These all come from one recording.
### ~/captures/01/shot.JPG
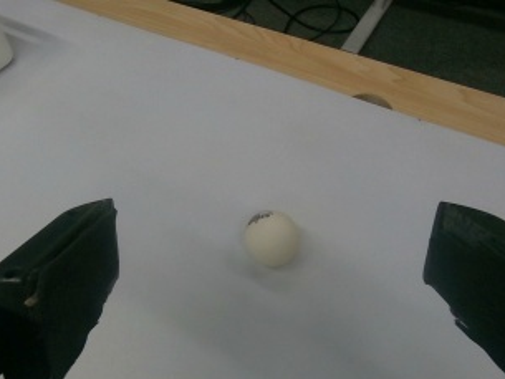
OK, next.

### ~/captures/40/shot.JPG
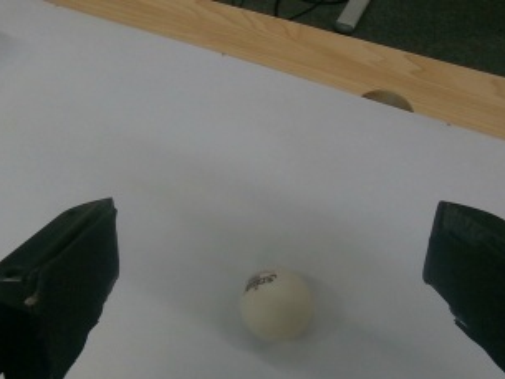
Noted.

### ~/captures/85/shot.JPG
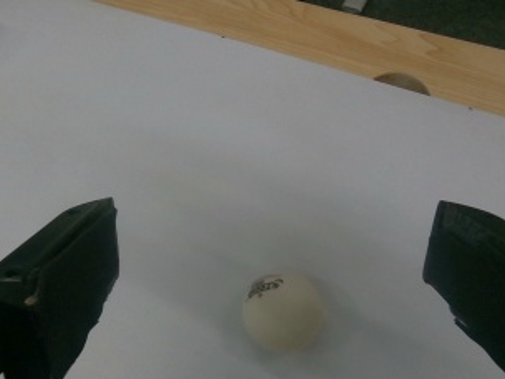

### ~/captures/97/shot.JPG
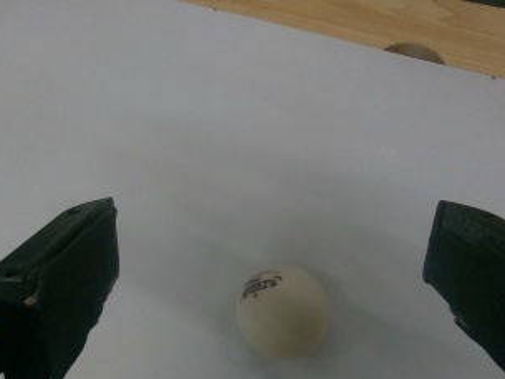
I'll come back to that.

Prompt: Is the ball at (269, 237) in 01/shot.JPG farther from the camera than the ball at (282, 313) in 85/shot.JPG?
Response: Yes.

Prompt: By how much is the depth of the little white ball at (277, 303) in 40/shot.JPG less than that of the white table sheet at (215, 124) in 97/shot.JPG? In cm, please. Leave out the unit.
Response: 4.8

